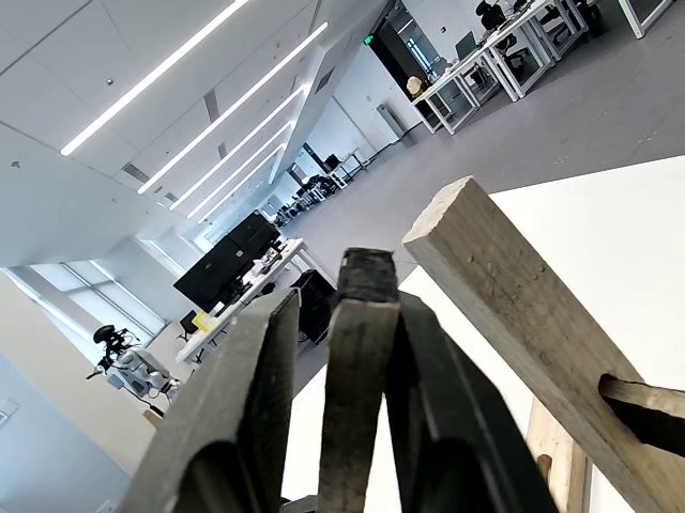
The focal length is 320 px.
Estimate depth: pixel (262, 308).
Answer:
Pixel (262, 308) has a depth from the camera of 8.1 centimetres.
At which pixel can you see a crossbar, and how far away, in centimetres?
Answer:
(644, 397), 9.6 centimetres
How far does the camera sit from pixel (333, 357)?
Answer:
Pixel (333, 357) appears at a camera distance of 7.1 centimetres.
